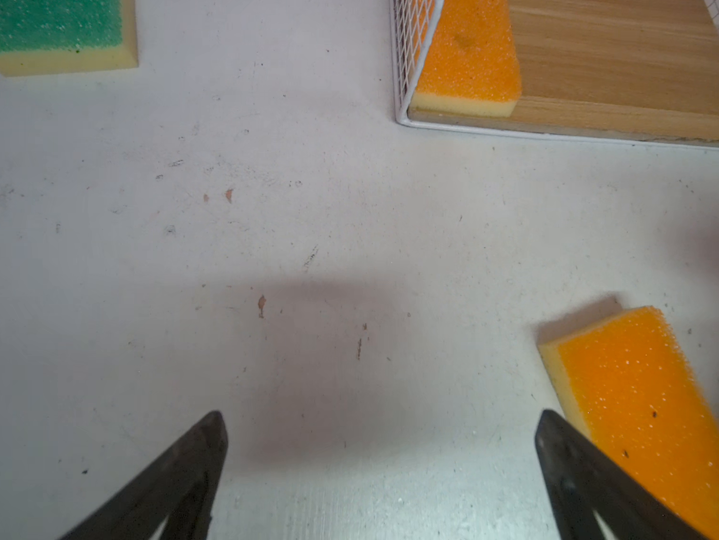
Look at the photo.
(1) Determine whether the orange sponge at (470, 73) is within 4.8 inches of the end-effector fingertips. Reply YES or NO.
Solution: NO
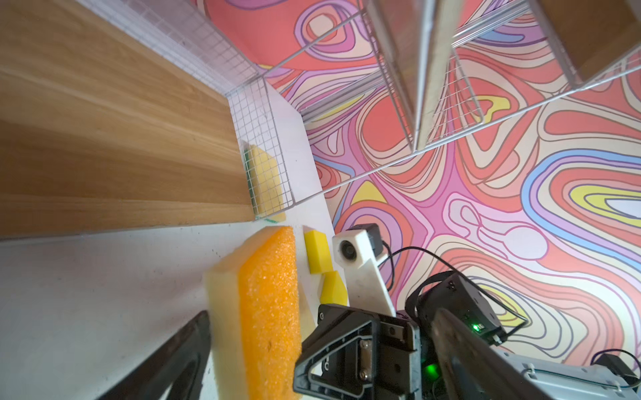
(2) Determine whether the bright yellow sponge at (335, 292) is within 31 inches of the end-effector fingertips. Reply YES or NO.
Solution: YES
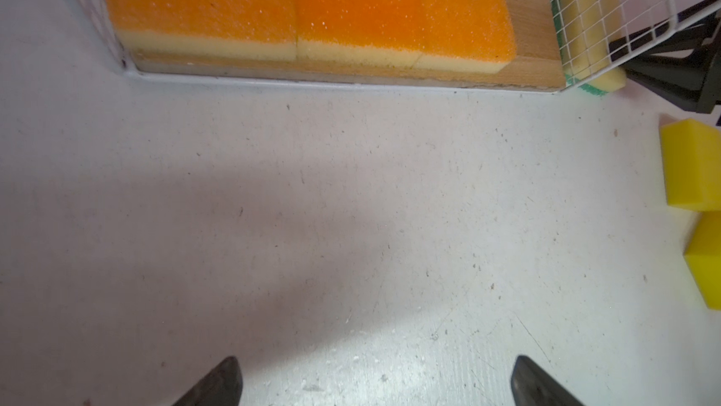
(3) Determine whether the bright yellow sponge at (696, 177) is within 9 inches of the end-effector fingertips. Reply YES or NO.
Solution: NO
